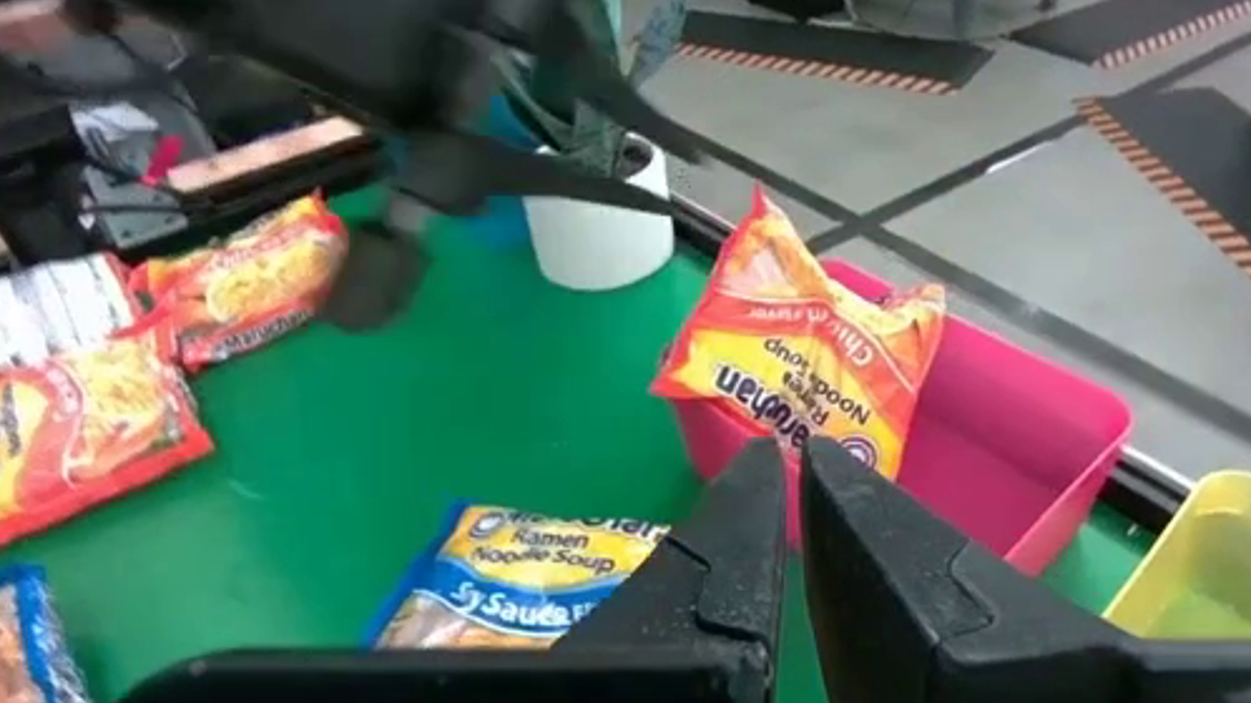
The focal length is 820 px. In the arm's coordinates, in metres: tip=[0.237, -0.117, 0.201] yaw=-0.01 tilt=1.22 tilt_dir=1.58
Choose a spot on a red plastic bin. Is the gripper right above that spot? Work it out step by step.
Red plastic bin: pixel (1018, 438)
Spot straight below the gripper: below the image
Error right in the image ≈ 0.113 m
Error up in the image ≈ 0.187 m
Image right, in the arm's axes = (cos(yaw), sin(yaw)) = (cos(-0.01), sin(-0.01)) = (1.000, -0.010)
Image up, in the arm's axes = (-sin(yaw), cos(yaw)) = (0.010, 1.000)
Move = error right × image right + error up × image up = 0.113 × (1.000, -0.010) + 0.187 × (0.010, 1.000) = (0.115, 0.186) m
Target = tip + move = (0.237, -0.117) + (0.115, 0.186) = (0.352, 0.069) m
Distance to move = √(0.115² + 0.186²) = 0.219 m
Lined up (within 0.02 m)? 0.219 ≥ 0.02, so no
